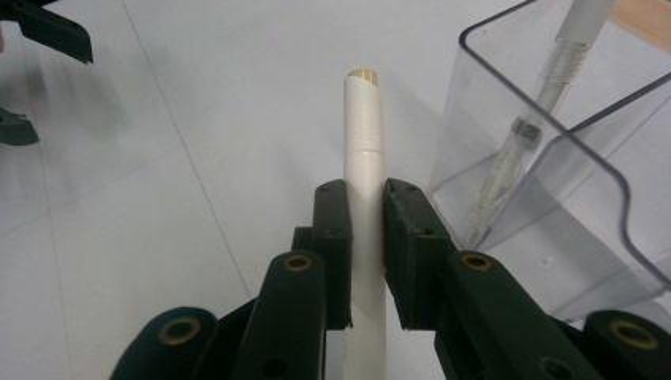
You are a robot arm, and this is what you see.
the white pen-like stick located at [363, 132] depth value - 10.4 cm
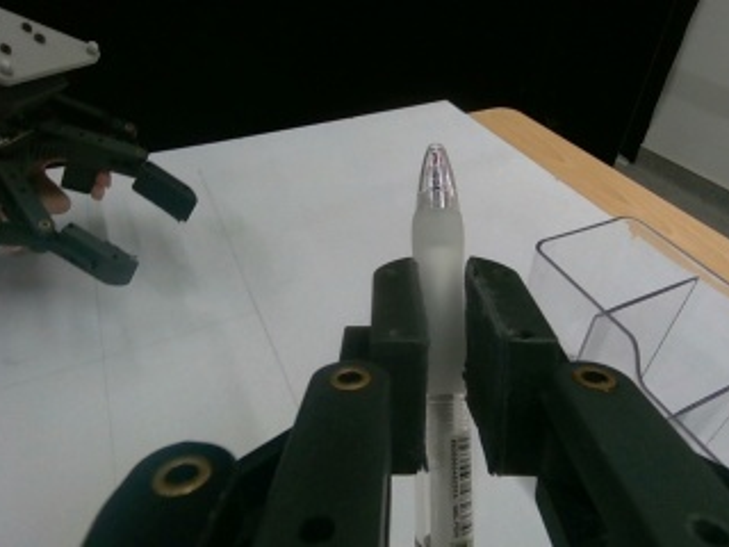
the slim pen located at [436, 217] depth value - 9.7 cm
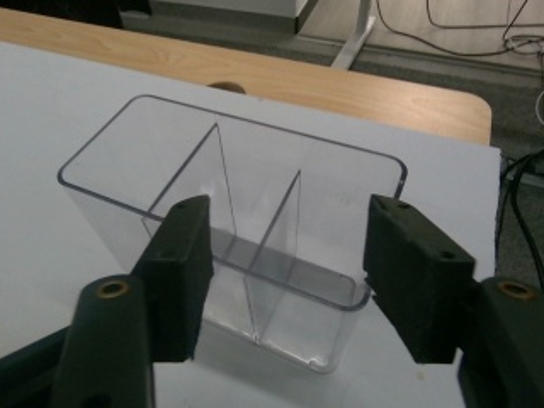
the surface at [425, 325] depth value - 7.7 cm
